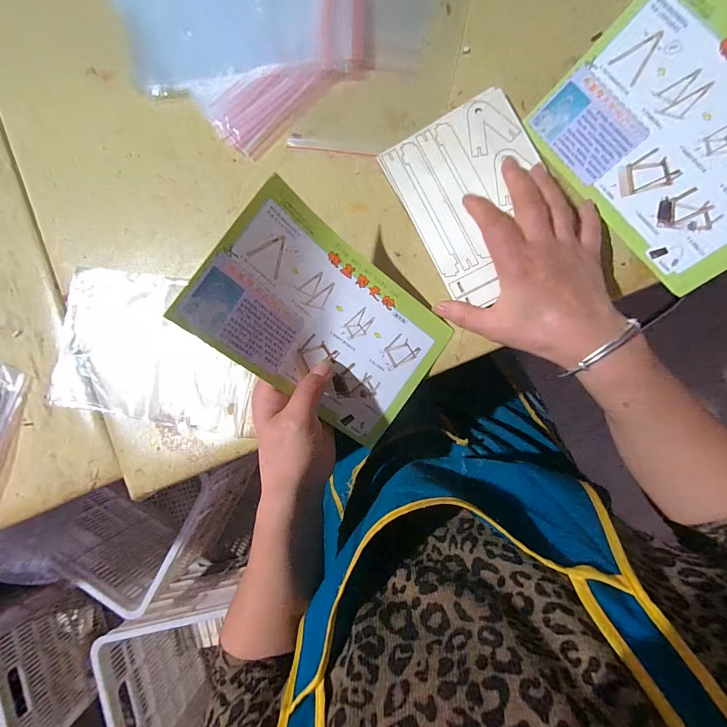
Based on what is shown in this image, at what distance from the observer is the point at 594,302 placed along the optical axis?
26.8 centimetres

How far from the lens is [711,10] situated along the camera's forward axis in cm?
25.8

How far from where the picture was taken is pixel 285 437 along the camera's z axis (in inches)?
10.57

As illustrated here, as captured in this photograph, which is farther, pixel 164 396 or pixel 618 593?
pixel 164 396

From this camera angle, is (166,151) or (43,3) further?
(43,3)

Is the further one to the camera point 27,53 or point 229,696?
point 27,53

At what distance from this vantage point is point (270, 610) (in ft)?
1.015

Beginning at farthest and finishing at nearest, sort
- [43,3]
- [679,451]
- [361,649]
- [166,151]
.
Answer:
[43,3], [166,151], [679,451], [361,649]

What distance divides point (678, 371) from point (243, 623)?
148.2 cm

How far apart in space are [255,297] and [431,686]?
0.870 ft

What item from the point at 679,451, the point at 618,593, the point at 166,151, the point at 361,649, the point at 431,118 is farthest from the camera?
the point at 166,151

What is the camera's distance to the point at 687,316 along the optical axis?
109.4cm

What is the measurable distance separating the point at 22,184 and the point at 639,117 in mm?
651

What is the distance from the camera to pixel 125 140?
39.6cm

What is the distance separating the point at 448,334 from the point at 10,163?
1.818ft

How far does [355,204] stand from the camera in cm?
35.2

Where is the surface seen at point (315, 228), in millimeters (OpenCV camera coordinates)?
(-41, -115, 294)

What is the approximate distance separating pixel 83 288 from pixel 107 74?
0.834 feet

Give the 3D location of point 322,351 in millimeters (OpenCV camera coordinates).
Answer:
(-37, -11, 311)

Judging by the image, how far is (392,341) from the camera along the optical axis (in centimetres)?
32.6

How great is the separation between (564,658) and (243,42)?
0.574 metres

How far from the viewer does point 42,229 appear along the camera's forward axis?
0.404 meters

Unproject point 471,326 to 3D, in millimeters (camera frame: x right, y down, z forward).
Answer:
(95, -32, 305)
